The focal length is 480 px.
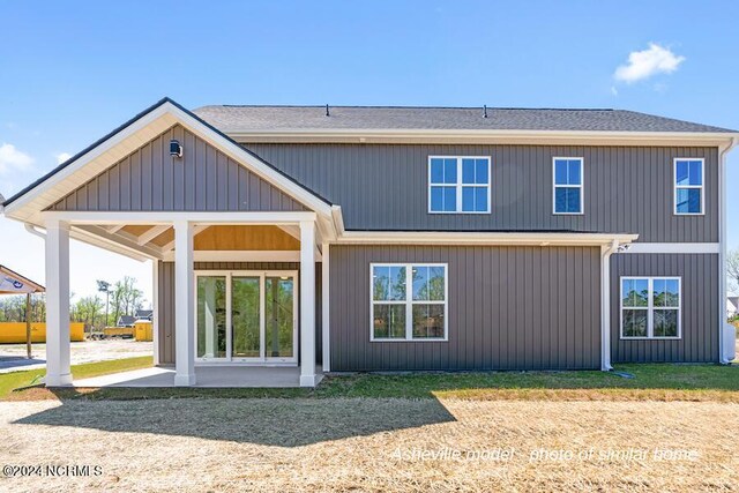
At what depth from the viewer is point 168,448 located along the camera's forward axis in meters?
5.12

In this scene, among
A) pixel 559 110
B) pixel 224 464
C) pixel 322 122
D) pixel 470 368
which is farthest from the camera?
pixel 559 110

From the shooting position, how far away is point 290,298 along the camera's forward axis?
1159cm

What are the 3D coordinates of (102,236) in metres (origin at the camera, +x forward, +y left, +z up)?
(9.37, 5.20, 0.20)

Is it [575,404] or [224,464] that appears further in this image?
[575,404]

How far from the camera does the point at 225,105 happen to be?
15180 millimetres

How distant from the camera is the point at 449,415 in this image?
6.46m

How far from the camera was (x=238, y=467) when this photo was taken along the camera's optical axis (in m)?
4.55

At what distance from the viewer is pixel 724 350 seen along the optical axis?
1170cm

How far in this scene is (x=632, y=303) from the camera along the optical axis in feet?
38.2

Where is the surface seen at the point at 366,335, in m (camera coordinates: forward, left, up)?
(10.27, 0.06, -1.89)

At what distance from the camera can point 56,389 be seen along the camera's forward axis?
26.7 ft

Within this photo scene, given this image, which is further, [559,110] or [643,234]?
[559,110]

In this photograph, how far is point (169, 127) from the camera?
8.16m

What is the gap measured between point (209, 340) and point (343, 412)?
19.8 feet

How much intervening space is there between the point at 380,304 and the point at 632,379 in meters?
5.05

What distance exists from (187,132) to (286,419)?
5042 mm

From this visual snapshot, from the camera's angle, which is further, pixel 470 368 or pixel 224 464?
pixel 470 368

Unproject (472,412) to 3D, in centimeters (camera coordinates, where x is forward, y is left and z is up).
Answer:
(659, -141, -227)

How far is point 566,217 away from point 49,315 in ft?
36.7

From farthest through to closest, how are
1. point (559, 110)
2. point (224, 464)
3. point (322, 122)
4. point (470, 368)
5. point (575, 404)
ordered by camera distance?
point (559, 110), point (322, 122), point (470, 368), point (575, 404), point (224, 464)

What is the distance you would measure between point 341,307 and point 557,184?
6.25 m

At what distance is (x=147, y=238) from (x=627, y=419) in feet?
31.1
